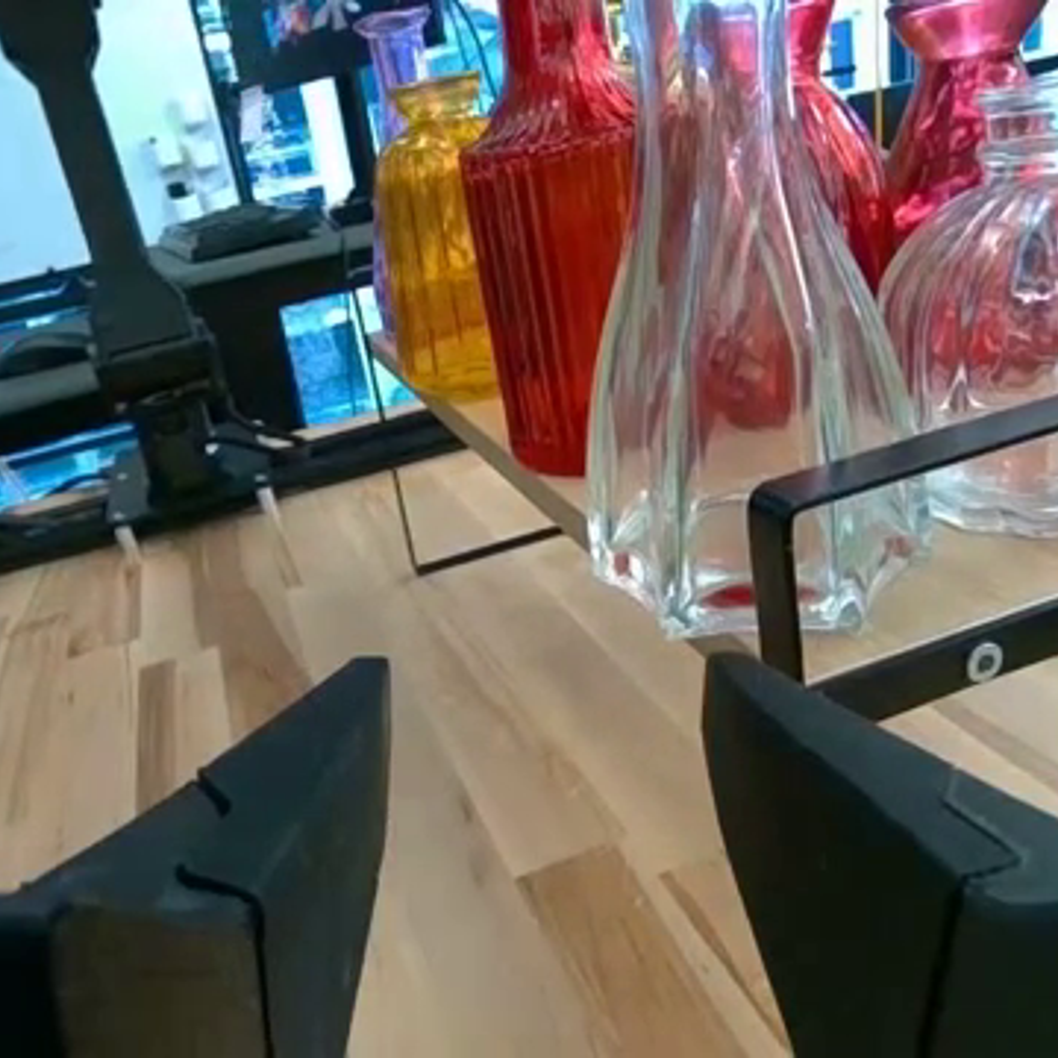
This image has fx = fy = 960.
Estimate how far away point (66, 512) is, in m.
0.771
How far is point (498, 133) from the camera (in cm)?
24.4
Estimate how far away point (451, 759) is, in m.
0.402
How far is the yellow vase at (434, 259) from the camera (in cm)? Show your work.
Physical size ≈ 11.3 cm
Opposite edges: (426, 79), (441, 396)
Size in the image = √((441 - 426)² + (396 - 79)²) = 317 px
Distance from the camera = focal length · physical size / size in the image = 960 · 11.3 / 317 = 34.2 cm
